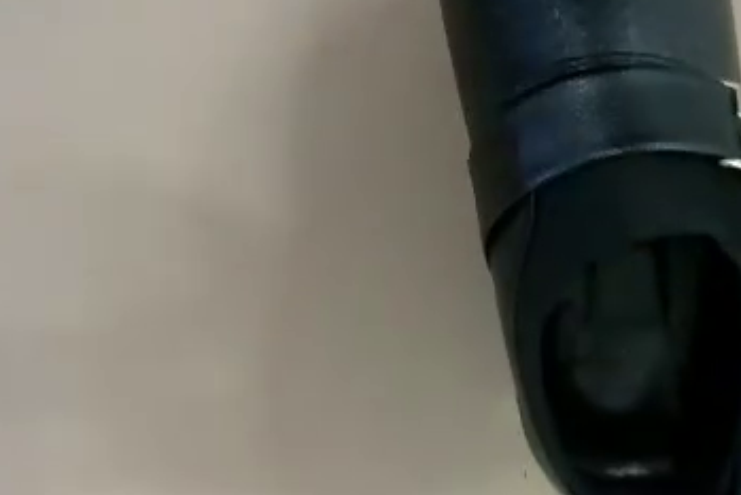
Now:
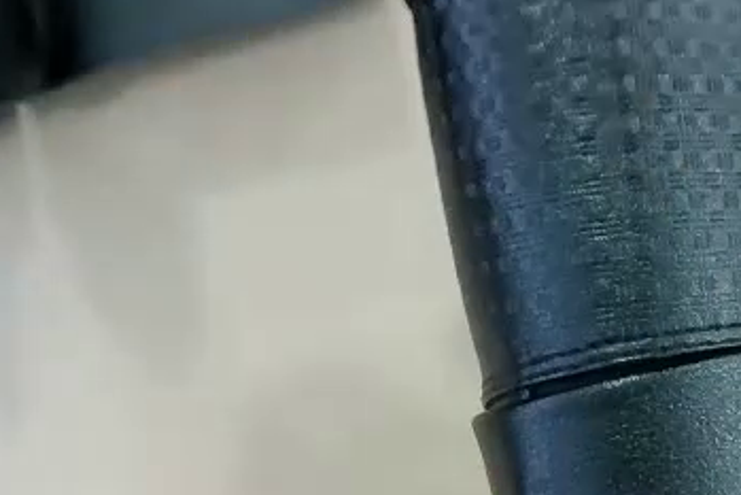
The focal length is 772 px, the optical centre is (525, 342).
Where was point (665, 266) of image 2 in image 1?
moved
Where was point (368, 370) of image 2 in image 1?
[129, 228]
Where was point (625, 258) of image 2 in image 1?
moved
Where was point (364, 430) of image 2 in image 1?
[130, 311]
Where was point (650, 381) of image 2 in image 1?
moved
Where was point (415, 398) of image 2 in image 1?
[197, 266]
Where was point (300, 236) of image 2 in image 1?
[27, 34]
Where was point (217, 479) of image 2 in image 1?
out of view
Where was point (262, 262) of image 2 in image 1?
out of view
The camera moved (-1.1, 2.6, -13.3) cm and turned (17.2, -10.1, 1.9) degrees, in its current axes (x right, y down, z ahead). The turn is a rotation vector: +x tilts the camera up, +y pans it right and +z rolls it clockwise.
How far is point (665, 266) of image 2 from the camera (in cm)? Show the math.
In image 1: it moved, so can't triangulate
Estimated depth ≈ 9.8 cm
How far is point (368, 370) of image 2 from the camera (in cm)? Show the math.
In image 1: (129, 228)
Lens distortion: too large to triangulate
Estimated depth ≈ 39.4 cm
